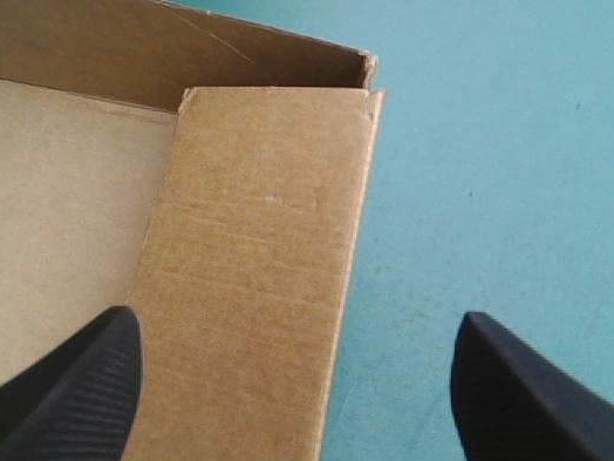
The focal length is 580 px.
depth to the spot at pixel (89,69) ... 11.8 in
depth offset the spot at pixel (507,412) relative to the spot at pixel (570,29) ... -10.2 in
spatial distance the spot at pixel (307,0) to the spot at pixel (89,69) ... 5.4 in
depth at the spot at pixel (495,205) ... 13.4 in
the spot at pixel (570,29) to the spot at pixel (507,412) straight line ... 12.9 in
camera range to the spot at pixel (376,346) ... 12.8 in
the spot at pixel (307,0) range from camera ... 13.7 in
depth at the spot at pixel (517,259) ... 13.3 in
